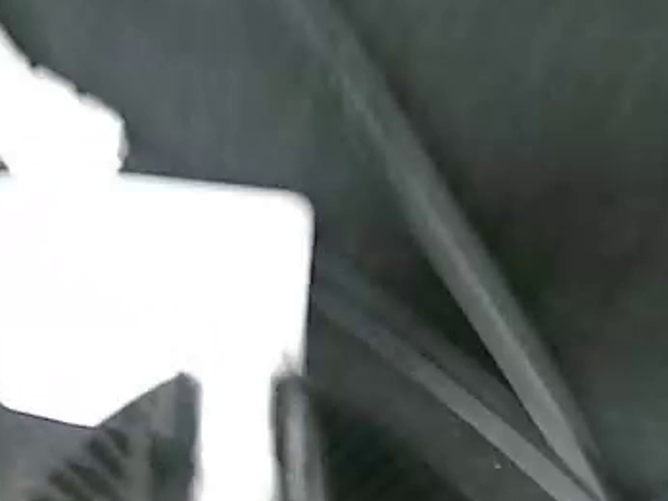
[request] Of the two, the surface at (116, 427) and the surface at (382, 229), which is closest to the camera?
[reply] surface at (116, 427)
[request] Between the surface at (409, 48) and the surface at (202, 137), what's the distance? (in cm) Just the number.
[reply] 3.2
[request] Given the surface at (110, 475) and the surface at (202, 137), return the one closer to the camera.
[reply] surface at (110, 475)
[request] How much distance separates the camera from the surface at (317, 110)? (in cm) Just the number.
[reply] 12.4
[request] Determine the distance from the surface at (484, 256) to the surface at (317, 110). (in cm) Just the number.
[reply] 3.6
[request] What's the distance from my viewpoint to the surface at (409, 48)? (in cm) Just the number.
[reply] 11.8
